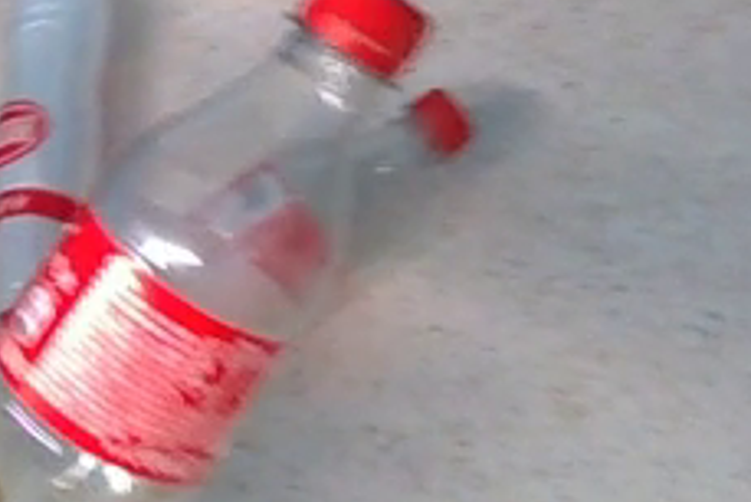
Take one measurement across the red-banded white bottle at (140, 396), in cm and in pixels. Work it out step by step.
Physical size ~ 6.2 cm
Edges: (14, 306), (219, 453)
Size in pixels = sqrt((219 - 14)**2 + (453 - 306)**2) = 252 px
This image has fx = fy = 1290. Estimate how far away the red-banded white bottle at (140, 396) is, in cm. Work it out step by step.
Distance from the camera = focal length * physical size / size in pixels = 1290 * 6.2 / 252 = 31.7 cm
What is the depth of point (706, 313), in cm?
50.2
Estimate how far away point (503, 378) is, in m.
0.517
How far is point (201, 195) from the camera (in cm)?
30.2
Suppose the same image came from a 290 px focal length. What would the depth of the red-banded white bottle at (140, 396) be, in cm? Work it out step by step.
Distance from the camera = focal length * physical size / size in pixels = 290 * 6.2 / 252 = 7.1 cm
